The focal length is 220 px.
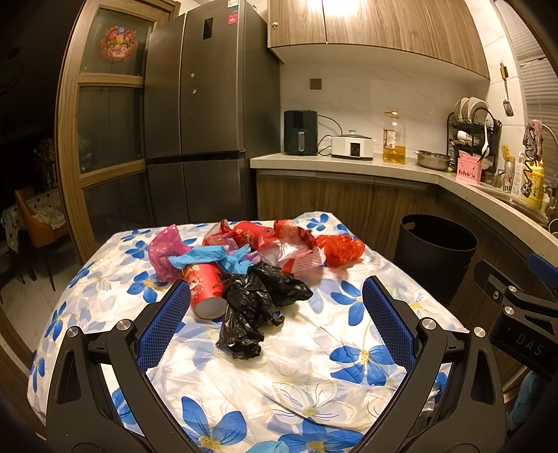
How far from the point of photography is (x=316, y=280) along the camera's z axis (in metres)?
0.37

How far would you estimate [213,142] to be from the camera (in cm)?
97.9

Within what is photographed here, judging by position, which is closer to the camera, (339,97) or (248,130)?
(248,130)

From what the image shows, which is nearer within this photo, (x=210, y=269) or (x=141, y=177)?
(x=210, y=269)

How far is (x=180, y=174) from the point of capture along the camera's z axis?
1107 mm

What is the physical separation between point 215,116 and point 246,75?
0.880ft

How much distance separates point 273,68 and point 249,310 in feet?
4.95

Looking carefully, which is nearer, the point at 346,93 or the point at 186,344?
the point at 186,344

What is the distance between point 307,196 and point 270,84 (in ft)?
2.67

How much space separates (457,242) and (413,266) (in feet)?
0.70

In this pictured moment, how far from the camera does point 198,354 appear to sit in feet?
0.73

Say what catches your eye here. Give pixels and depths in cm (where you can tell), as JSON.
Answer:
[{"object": "blue-flowered cloth", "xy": [314, 383], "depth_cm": 20.1}, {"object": "tall grey fridge", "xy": [209, 105], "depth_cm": 91.0}, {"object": "pink bag", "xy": [164, 251], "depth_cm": 32.4}, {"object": "bin", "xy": [436, 251], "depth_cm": 34.0}, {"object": "red mesh bag", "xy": [340, 249]}, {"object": "crumpled black bag", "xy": [258, 307], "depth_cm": 25.8}]

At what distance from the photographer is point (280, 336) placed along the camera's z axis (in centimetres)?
26.7

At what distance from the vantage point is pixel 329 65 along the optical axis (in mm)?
1231

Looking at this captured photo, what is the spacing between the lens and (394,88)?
1.15 m

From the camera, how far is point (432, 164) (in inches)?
41.96

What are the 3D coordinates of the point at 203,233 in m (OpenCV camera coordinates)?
(-0.203, 0.033, 0.570)

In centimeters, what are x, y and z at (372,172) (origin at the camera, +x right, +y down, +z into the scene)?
(46.0, -23.5, 92.5)
